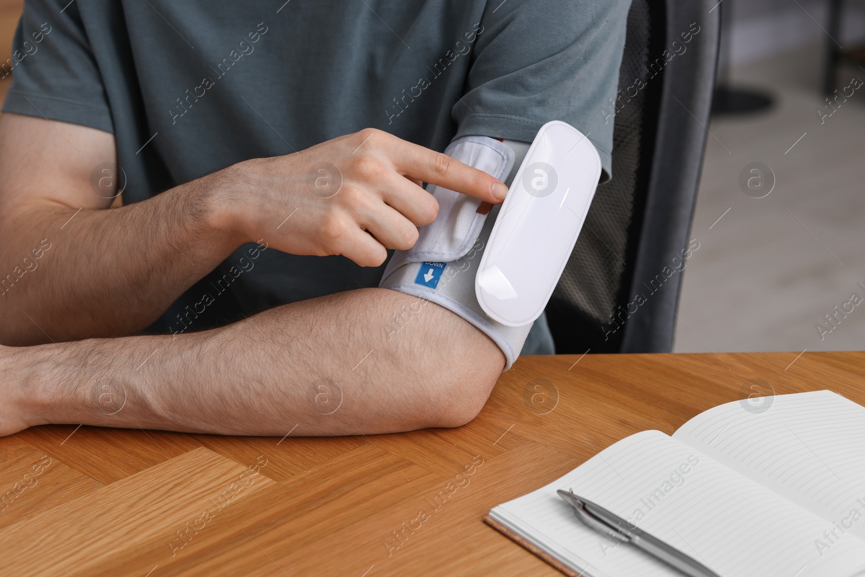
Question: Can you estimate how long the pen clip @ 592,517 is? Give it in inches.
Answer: around 1.8 inches

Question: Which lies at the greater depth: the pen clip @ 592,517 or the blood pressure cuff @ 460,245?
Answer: the blood pressure cuff

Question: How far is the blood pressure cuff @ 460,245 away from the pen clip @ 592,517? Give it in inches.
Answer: around 8.0 inches

